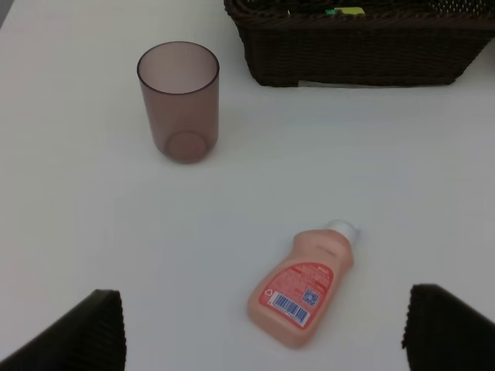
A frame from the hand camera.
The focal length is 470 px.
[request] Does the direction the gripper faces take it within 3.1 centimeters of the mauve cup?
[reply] No.
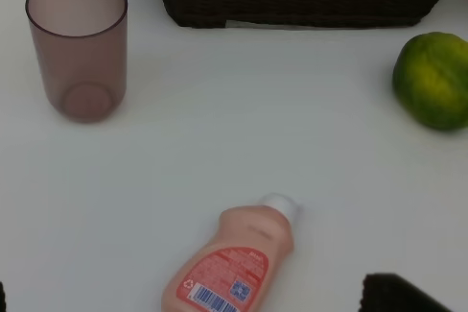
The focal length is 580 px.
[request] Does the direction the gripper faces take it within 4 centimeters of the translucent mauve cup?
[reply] No.
